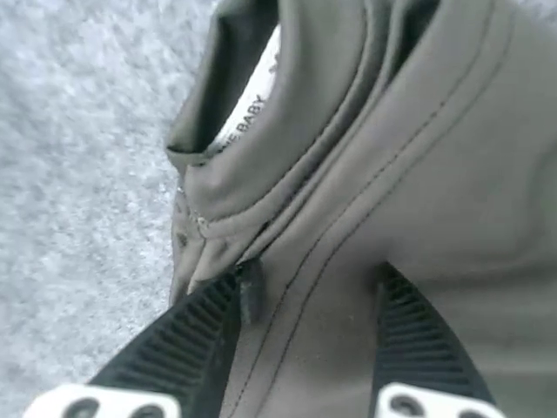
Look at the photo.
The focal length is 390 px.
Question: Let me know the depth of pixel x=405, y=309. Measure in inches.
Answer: 4.1 inches

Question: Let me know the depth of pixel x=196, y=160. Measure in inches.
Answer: 4.3 inches

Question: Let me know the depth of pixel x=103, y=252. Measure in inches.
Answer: 5.1 inches

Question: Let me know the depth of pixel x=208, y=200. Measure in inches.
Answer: 4.4 inches

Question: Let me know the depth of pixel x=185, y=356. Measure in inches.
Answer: 3.5 inches

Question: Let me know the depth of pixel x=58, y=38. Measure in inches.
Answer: 4.2 inches

